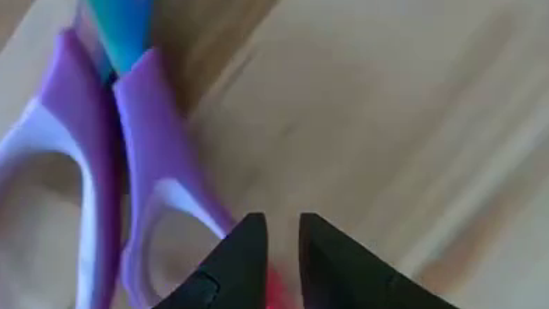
To bring the tool in line with the scissors, nudge it left.
According to the wrist camera, the scissors sit relative to the claw's center line at 3.0 cm up.
The scene depth at the scissors is 10.1 cm.
